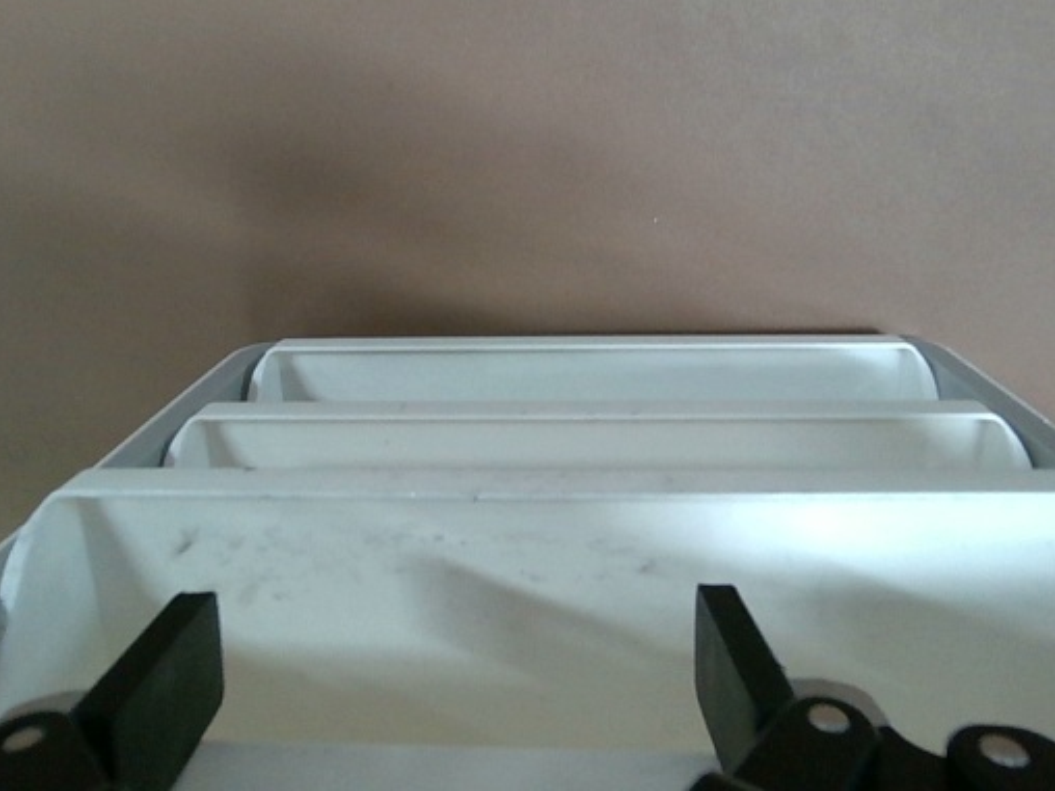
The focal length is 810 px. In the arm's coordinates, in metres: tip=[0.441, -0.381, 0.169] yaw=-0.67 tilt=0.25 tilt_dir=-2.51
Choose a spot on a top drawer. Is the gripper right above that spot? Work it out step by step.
Top drawer: pixel (570, 574)
Where the gripper would land: (462, 605)
Offset right in the image ≈ 0.022 m
Offset up in the image ≈ -0.008 m (measured in the arm's xy plane; from this camera angle, the point appears above the landing spot)
Image right, in the arm's axes = (cos(yaw), sin(yaw)) = (cos(-0.67), sin(-0.67)) = (0.784, -0.621)
Image up, in the arm's axes = (-sin(yaw), cos(yaw)) = (0.621, 0.784)
Move = offset right * image right + offset up * image up = 0.022 * (0.784, -0.621) + (-0.008) * (0.621, 0.784) = (0.012, -0.020) m
Target = tip + move = (0.441, -0.381) + (0.012, -0.020) = (0.453, -0.401) m
Distance to move = sqrt(0.012^2 + (-0.020)^2) = 0.023 m
Lined up (within 0.02 m)? 0.023 >= 0.02, so no
